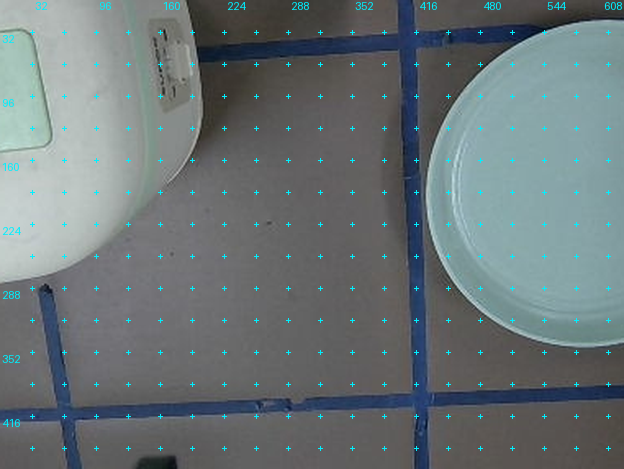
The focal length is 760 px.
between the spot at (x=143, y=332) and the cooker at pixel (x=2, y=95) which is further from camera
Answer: the spot at (x=143, y=332)
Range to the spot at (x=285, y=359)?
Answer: about 20.6 in
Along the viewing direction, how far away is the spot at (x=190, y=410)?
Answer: about 21.3 in
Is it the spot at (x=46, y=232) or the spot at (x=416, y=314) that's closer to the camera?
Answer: the spot at (x=46, y=232)
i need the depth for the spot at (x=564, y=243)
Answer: about 18.6 in
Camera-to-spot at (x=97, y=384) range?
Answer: about 21.3 in
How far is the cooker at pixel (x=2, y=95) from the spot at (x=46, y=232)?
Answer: about 2.2 in
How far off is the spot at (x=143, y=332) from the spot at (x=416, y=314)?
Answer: about 7.3 in
